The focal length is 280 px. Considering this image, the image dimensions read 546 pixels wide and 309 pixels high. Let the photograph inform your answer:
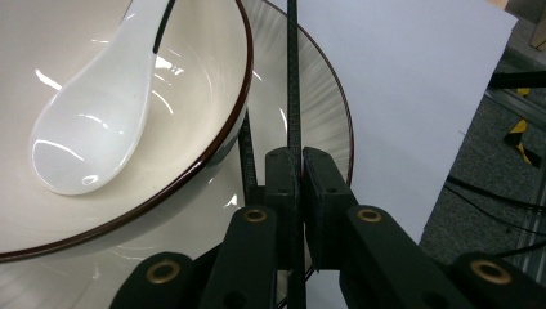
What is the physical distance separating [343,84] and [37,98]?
0.527 feet

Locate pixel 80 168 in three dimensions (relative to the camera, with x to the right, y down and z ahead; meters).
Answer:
(-0.079, 0.006, 0.115)

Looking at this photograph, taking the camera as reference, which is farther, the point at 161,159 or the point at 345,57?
the point at 345,57

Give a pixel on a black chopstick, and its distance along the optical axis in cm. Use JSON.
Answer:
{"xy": [292, 77], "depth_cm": 11.0}

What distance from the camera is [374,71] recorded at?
0.575 ft

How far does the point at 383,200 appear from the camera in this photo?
14.6cm

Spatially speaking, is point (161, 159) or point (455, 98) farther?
point (455, 98)

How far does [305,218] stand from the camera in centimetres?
9.0

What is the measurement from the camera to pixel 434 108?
0.171 meters

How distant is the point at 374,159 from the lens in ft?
0.507

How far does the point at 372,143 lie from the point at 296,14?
3.13 inches

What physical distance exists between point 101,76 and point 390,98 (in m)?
0.152

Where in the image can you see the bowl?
(213, 129)

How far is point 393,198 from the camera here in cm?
14.7

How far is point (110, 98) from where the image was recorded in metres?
0.110

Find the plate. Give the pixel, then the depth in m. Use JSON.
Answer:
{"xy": [322, 121], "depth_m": 0.136}

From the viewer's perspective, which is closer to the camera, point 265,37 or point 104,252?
point 104,252

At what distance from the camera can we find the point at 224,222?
129mm

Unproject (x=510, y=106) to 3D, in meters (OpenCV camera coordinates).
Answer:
(0.837, -0.169, 0.977)

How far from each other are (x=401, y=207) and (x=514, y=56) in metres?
1.367
